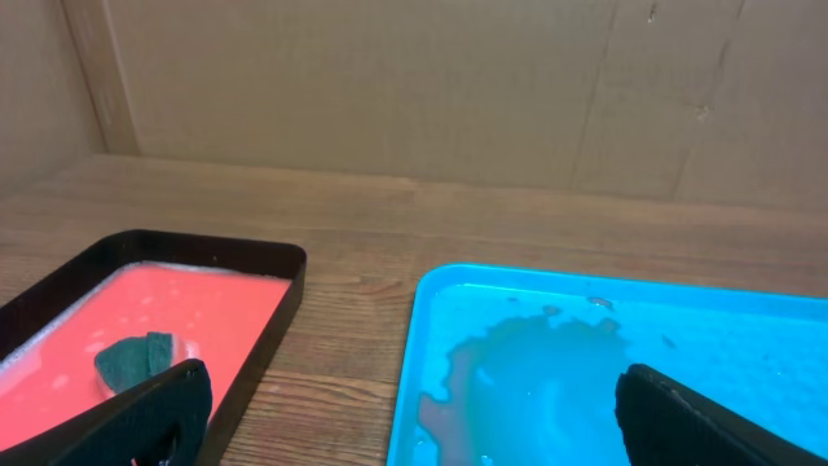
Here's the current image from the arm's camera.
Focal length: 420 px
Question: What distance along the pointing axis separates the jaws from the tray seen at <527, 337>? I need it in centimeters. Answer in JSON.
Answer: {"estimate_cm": 20.0}

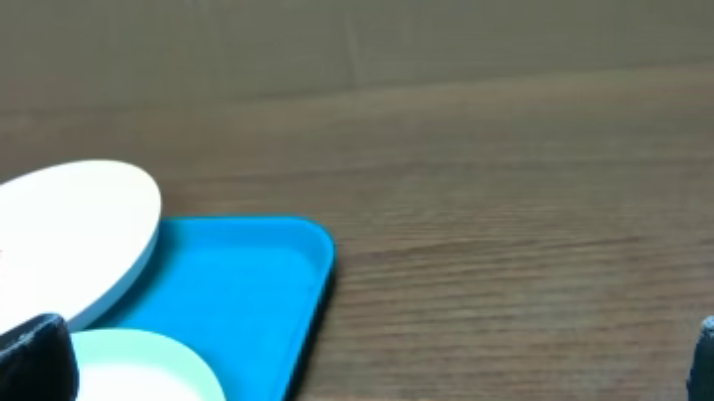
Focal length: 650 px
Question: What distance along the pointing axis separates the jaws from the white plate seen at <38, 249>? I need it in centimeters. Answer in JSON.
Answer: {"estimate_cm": 29.2}

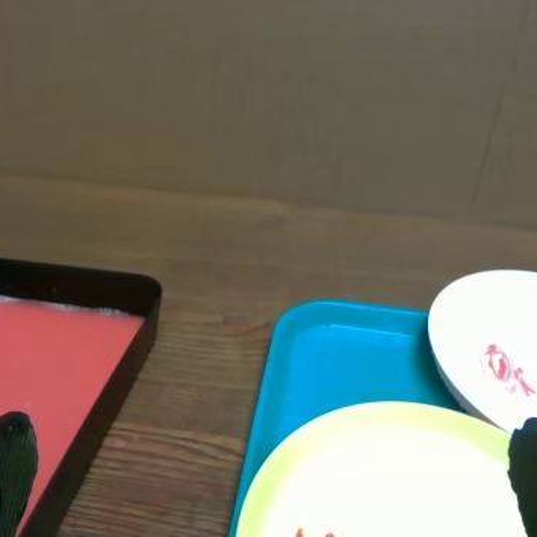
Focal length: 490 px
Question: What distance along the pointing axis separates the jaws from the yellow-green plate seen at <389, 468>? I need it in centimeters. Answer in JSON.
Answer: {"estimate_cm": 13.1}

